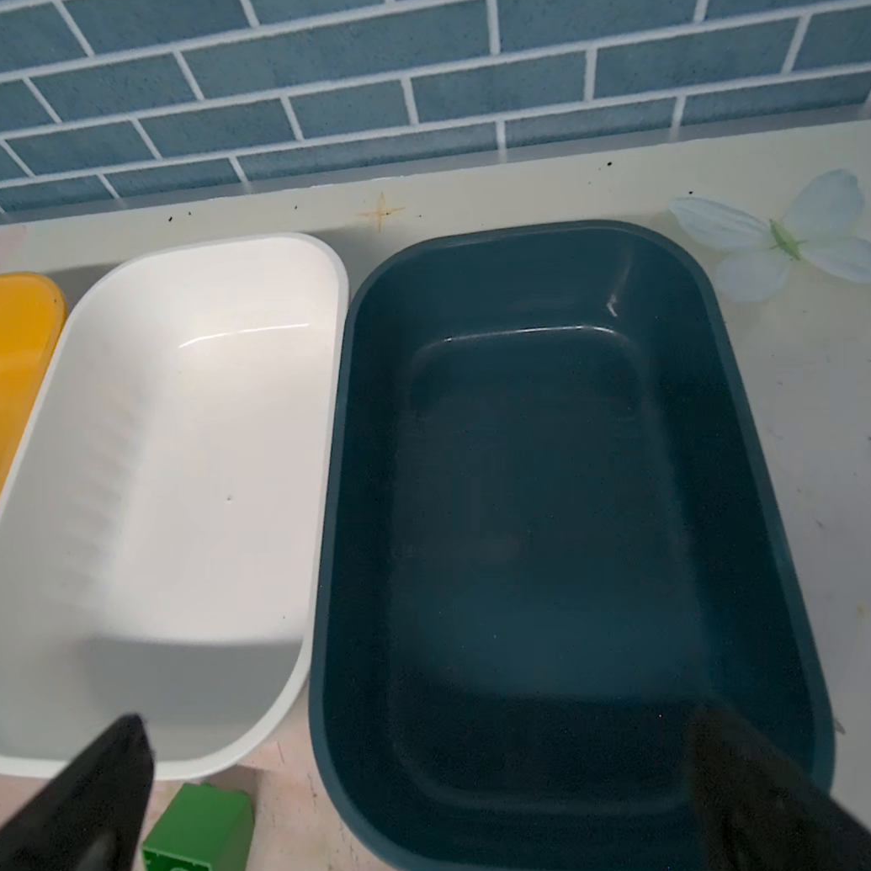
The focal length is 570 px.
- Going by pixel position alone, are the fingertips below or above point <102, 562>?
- below
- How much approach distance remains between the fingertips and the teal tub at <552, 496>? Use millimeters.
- 171 millimeters
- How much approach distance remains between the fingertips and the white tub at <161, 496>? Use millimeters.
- 209 millimeters
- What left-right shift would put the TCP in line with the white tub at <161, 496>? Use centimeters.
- left by 14.0 centimeters
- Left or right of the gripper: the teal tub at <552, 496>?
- right
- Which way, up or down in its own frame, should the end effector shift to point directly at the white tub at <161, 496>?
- down
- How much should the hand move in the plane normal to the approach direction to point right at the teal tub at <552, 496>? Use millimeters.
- right by 72 millimeters, then down by 75 millimeters
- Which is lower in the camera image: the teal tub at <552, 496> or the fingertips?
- the fingertips
